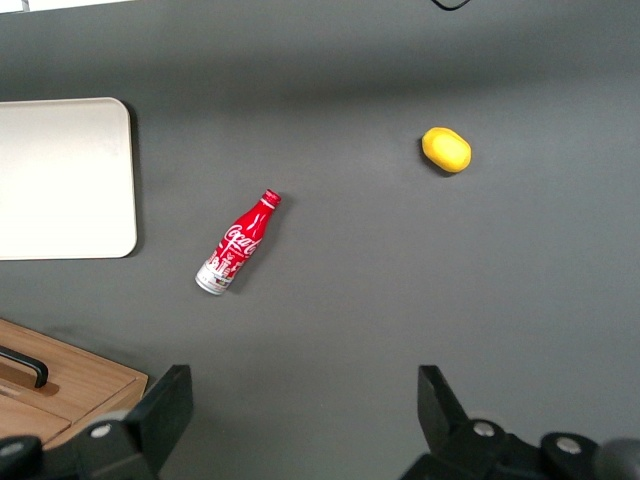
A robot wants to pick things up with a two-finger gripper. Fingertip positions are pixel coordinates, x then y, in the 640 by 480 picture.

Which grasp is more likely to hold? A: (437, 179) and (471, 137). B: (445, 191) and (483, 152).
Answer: A

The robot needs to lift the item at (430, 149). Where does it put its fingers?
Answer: [[429, 169], [459, 132]]

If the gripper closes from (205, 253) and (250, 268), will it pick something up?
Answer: Yes

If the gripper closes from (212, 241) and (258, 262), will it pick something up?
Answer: Yes

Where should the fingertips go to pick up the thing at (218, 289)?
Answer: [[225, 228], [260, 254]]

